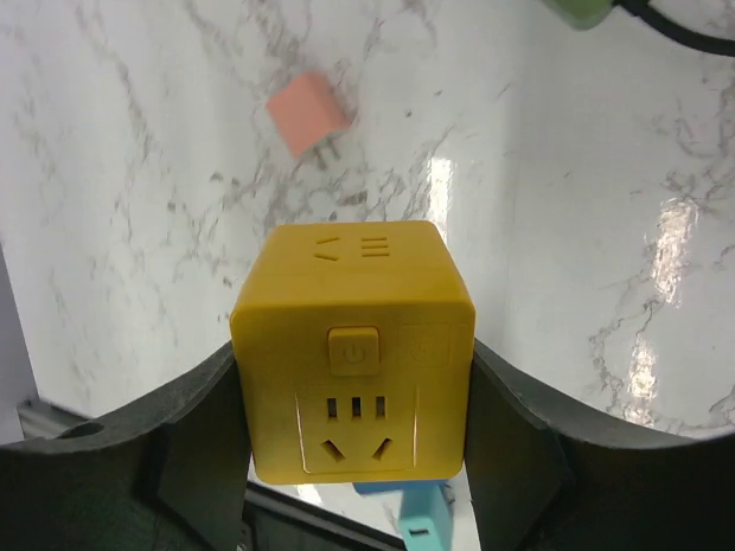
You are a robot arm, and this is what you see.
The distance from the camera to the spot at [43, 167] is 473 mm.
Between the spot at [567, 78] and the spot at [385, 61], the more distant from the lens is the spot at [385, 61].
Seen from the camera, the spot at [596, 217] lies at a depth of 273 mm.
In this image, the depth of the spot at [720, 154] is roughly 241 mm.
From the lens, the spot at [21, 97] is about 457 mm away.
In this image, the depth of the spot at [4, 366] is roughly 621 mm.
